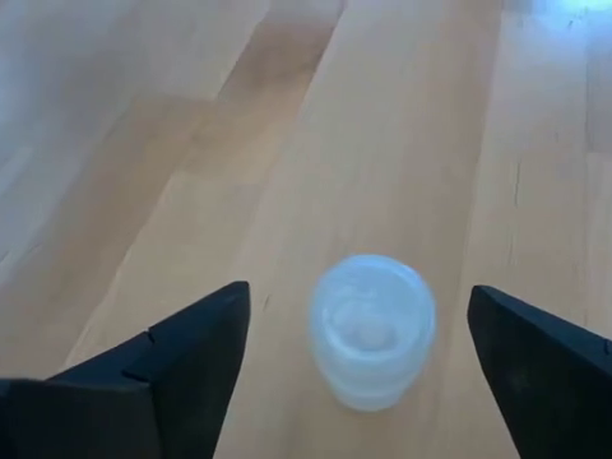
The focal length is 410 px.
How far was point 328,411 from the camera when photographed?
144 mm

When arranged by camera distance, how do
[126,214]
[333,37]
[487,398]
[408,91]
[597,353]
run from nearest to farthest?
[597,353]
[487,398]
[126,214]
[408,91]
[333,37]

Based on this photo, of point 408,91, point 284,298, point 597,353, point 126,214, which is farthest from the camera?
point 408,91

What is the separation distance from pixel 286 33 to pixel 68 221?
0.528ft

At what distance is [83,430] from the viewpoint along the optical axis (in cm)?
4.5

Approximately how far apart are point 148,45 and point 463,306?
0.24 meters

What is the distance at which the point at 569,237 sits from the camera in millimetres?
165

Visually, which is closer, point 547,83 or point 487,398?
point 487,398

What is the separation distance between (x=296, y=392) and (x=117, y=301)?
0.08m

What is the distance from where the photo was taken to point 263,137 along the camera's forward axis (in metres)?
0.21

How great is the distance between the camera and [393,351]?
96mm

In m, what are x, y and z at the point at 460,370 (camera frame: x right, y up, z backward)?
(0.056, -0.051, -0.145)

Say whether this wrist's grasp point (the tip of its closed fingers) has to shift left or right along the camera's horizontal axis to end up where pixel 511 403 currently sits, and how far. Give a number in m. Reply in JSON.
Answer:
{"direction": "right", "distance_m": 0.029}

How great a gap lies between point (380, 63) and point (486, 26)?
0.226 feet

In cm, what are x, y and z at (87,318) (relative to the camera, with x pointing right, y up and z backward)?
(-9.0, -3.7, -17.2)

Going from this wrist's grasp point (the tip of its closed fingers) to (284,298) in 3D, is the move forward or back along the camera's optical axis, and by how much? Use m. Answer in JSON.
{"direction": "forward", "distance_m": 0.058}

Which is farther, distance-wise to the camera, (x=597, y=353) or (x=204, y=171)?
(x=204, y=171)

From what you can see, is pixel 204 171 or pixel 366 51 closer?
pixel 204 171

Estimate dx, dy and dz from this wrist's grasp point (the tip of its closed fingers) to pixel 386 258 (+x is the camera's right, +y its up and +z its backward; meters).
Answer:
(0.019, 0.008, -0.062)

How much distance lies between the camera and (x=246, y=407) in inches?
5.82

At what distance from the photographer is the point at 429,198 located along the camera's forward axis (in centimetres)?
18.2

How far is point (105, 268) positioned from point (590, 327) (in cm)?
19.8

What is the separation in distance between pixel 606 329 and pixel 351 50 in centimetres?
18.7

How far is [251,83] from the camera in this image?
0.761ft

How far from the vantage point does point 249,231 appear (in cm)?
18.4

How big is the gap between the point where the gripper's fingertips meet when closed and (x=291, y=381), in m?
0.06

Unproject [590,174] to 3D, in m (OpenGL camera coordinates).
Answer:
(0.128, 0.025, -0.179)
